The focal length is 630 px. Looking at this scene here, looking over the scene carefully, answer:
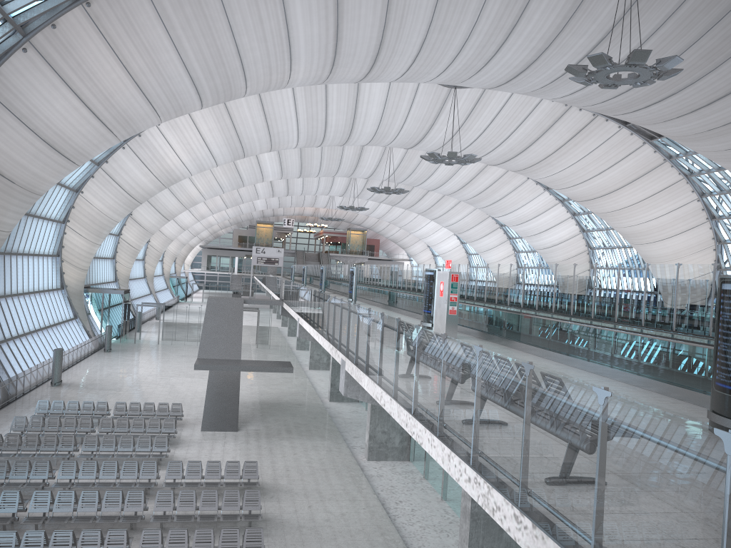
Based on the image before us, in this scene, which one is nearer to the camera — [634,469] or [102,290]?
[634,469]

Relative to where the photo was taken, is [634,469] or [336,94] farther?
[336,94]

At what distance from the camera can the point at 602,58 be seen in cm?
2128

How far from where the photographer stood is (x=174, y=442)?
2303cm

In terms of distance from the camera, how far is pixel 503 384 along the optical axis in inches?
196

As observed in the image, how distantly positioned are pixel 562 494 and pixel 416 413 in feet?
11.0

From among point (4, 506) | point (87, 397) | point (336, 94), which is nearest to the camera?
point (4, 506)

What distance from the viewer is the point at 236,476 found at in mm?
18292

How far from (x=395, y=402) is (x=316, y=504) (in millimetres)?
10851

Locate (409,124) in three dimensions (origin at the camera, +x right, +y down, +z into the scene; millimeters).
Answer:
(3175, -10817, 45789)

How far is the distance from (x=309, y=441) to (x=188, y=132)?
25.0 meters

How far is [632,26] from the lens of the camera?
27.2m

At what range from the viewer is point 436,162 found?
42.0m

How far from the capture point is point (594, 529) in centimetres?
363

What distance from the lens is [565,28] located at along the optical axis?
1077 inches

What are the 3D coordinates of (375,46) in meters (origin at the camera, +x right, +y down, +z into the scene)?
(0.42, -9.98, 27.71)

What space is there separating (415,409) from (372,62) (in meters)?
24.7

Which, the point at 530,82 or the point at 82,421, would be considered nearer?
the point at 82,421

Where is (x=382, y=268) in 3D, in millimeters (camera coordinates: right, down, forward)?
(1006, -321, 37954)

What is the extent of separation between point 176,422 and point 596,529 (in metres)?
24.4

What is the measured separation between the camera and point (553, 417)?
164 inches

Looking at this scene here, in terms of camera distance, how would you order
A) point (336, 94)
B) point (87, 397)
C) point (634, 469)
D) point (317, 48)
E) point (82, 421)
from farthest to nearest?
point (336, 94), point (87, 397), point (317, 48), point (82, 421), point (634, 469)

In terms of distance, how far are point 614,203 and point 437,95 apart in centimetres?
1877
